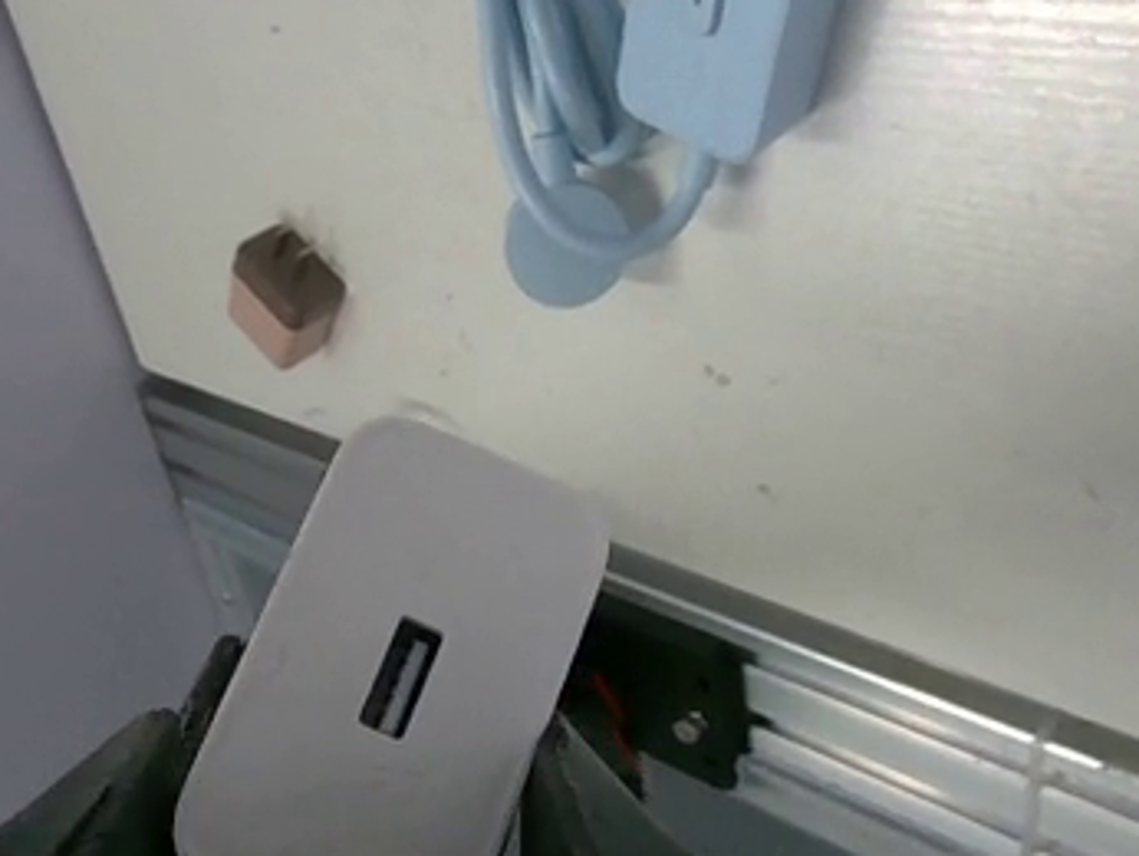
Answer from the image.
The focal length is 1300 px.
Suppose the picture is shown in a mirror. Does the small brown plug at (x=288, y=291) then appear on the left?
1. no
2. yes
1. no
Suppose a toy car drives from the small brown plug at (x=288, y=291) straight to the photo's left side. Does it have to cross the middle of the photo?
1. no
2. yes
1. no
